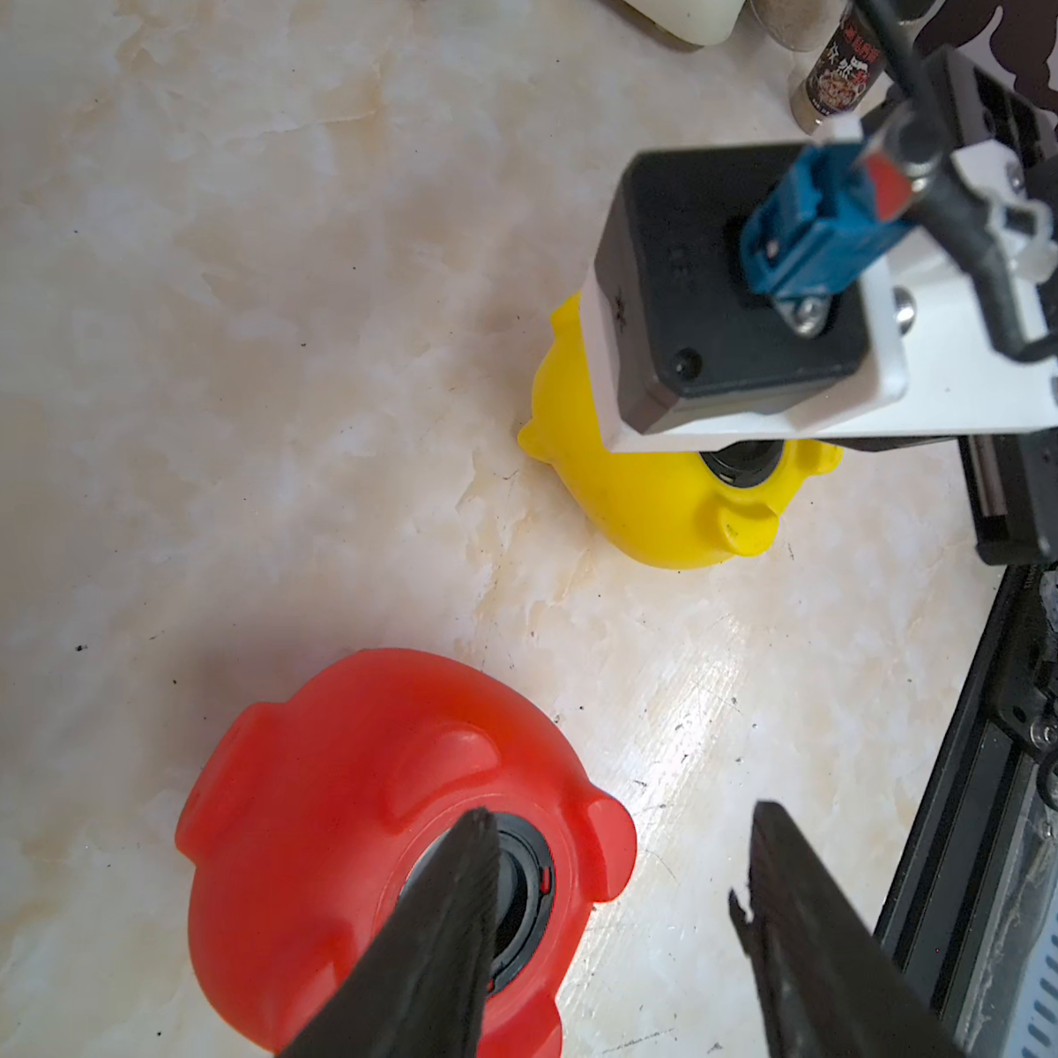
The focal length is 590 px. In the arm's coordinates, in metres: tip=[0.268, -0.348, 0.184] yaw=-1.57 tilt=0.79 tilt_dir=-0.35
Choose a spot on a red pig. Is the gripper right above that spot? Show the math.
Red pig: at (351, 825)
Spot straight below the gripper: (524, 774)
Gap right in the image ≈ -0.043 m
Gap up in the image ≈ -0.008 m
Image right, in the arm's axes = (cos(yaw), sin(yaw)) = (cos(-1.57), sin(-1.57)) = (0.001, -1.000)
Image up, in the arm's axes = (-sin(yaw), cos(yaw)) = (1.000, 0.001)
Move = gap right × image right + gap up × image up = -0.043 × (0.001, -1.000) + (-0.008) × (1.000, 0.001) = (-0.008, 0.043) m
Goal = tip + move = (0.268, -0.348) + (-0.008, 0.043) = (0.260, -0.305) m
Distance to move = √((-0.008)² + 0.043²) = 0.044 m
Lined up (within 0.02 m)? 0.044 ≥ 0.02, so no
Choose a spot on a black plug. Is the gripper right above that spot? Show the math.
Black plug: at (532, 880)
Spot straight below the gripper: (524, 774)
Gap right in the image ≈ 0.004 m
Gap up in the image ≈ -0.027 m
Image right, in the arm's axes = (cos(yaw), sin(yaw)) = (cos(-1.57), sin(-1.57)) = (0.001, -1.000)
Image up, in the arm's axes = (-sin(yaw), cos(yaw)) = (1.000, 0.001)
Move = gap right × image right + gap up × image up = 0.004 × (0.001, -1.000) + (-0.027) × (1.000, 0.001) = (-0.027, -0.004) m
Goal = tip + move = (0.268, -0.348) + (-0.027, -0.004) = (0.241, -0.352) m
Distance to move = √((-0.027)² + (-0.004)²) = 0.027 m
Lined up (within 0.02 m)? 0.027 ≥ 0.02, so no
